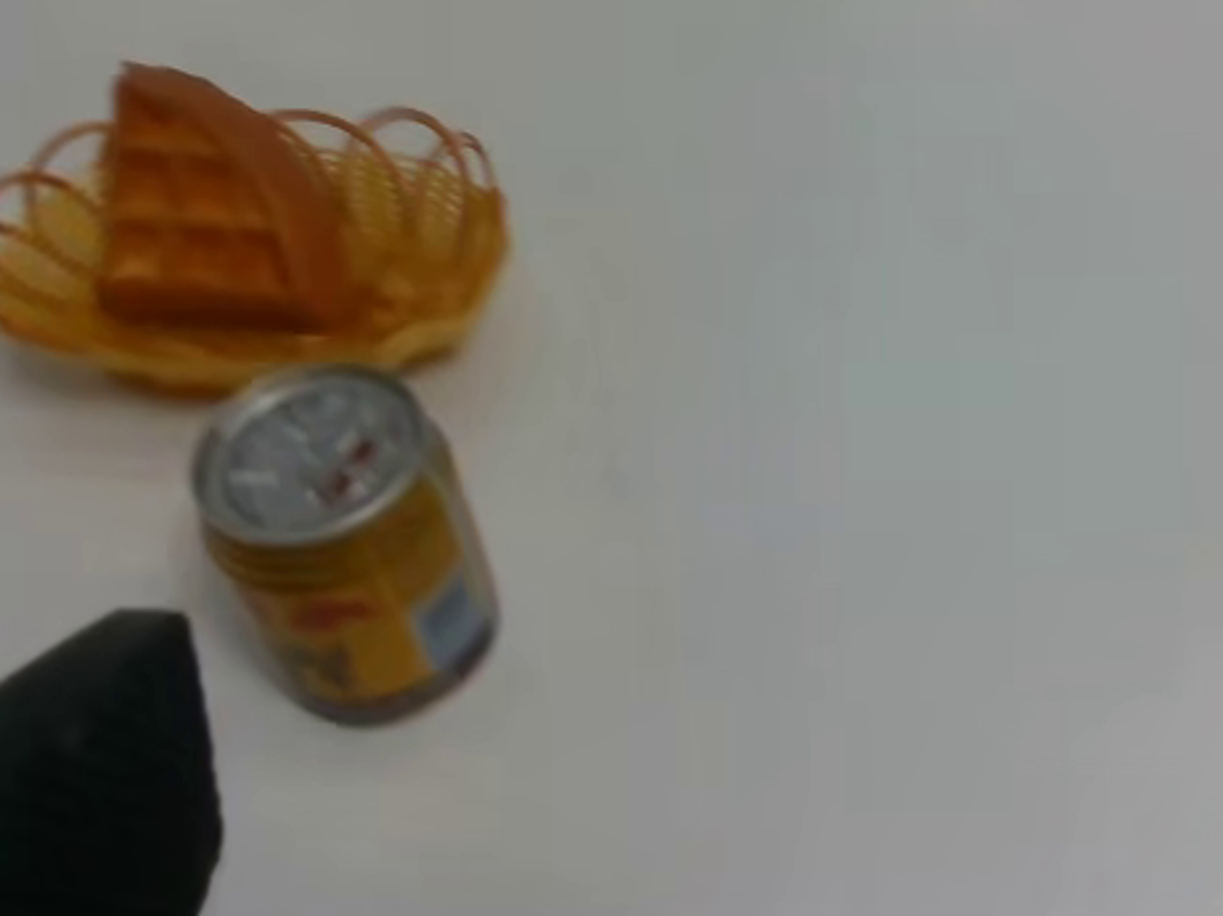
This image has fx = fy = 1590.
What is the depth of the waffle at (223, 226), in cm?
52.1
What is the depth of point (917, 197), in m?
0.587
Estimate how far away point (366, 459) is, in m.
0.398
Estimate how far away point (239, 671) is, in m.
0.459
